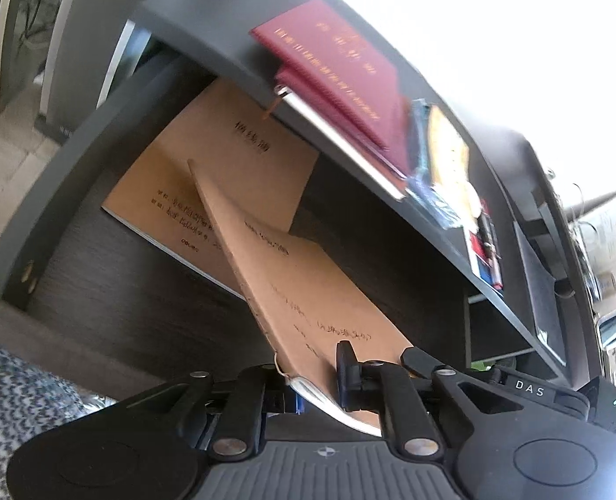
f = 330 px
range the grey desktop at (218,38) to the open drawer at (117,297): 0.219 metres
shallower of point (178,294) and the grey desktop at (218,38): the grey desktop at (218,38)
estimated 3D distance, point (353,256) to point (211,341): 0.233 metres
